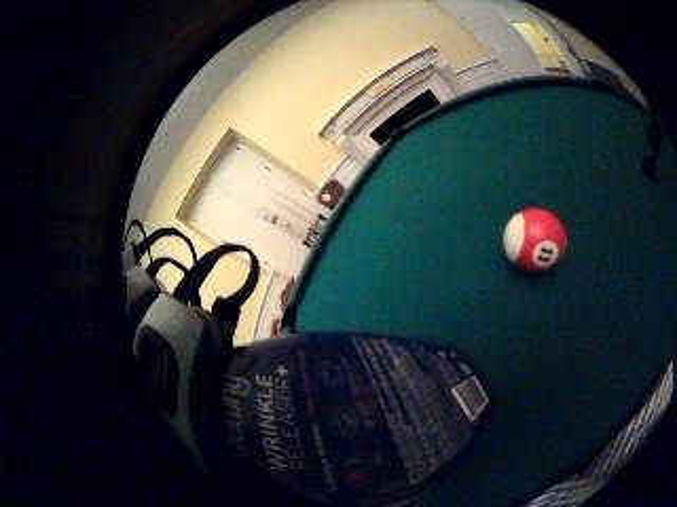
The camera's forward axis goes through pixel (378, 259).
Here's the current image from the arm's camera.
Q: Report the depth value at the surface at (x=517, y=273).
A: 12.5 centimetres.
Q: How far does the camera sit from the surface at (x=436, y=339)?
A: 15.5 centimetres.
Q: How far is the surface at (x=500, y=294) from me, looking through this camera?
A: 12.9 centimetres.
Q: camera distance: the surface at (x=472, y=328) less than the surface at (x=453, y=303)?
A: Yep.
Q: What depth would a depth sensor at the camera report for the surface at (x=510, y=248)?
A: 11.1 centimetres.
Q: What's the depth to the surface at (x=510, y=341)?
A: 10.4 centimetres.
